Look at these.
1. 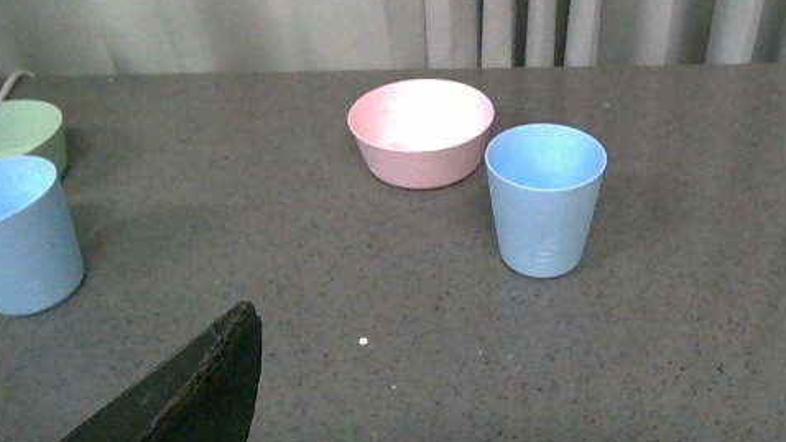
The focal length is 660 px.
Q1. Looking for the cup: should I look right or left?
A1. Right.

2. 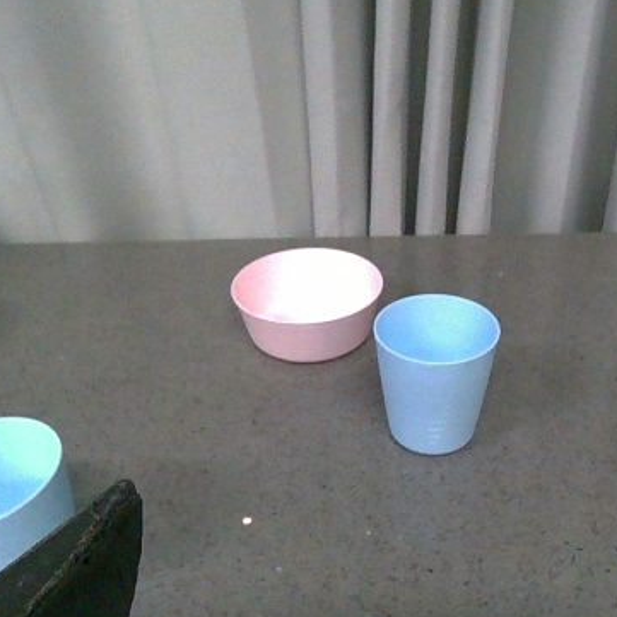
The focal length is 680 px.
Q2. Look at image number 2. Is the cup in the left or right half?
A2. Right.

